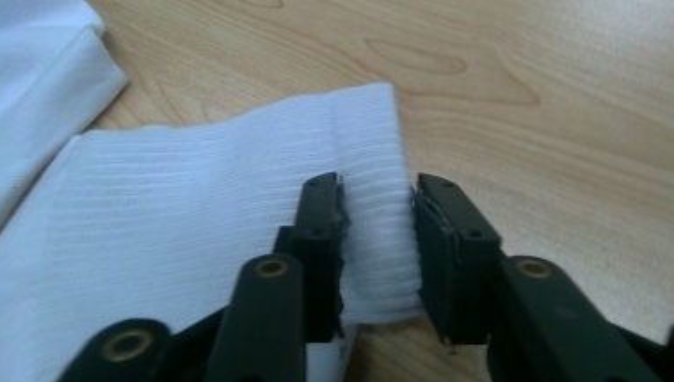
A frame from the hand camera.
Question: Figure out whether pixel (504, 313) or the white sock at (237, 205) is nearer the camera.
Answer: pixel (504, 313)

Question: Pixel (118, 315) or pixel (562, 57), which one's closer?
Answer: pixel (118, 315)

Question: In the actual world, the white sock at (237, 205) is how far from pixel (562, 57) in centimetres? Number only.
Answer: 11.5

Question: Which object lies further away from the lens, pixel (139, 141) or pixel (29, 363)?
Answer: pixel (139, 141)

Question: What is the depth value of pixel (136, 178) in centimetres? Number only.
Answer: 10.9

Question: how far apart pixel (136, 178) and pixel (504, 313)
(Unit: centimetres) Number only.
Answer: 9.9

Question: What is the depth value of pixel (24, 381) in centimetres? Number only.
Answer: 9.2

